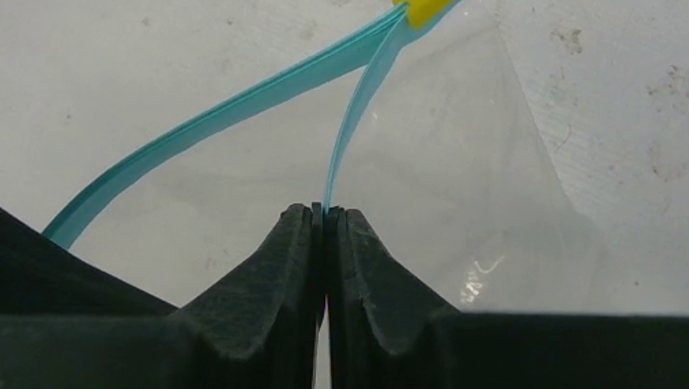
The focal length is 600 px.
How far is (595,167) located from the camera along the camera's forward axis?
14.14 inches

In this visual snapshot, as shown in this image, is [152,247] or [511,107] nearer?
[511,107]

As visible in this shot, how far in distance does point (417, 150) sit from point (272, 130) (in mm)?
106

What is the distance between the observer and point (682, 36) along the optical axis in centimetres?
34.8

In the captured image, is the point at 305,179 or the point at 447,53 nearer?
the point at 447,53

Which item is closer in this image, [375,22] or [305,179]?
[375,22]

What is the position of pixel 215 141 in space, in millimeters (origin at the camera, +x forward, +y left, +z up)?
(431, 94, 39)

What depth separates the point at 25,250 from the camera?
0.151 meters

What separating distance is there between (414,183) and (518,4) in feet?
0.437

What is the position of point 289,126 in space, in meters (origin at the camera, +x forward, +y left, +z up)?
(0.418, 0.039, 0.049)

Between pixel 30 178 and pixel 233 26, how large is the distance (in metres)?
0.206

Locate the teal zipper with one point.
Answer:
(211, 123)

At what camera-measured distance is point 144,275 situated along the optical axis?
1.434 ft

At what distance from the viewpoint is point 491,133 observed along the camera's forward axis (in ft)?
1.227

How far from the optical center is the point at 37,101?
1.545 ft

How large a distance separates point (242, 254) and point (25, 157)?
0.207 metres

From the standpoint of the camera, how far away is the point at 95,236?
45.3 centimetres

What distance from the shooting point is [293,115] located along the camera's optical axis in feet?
1.367
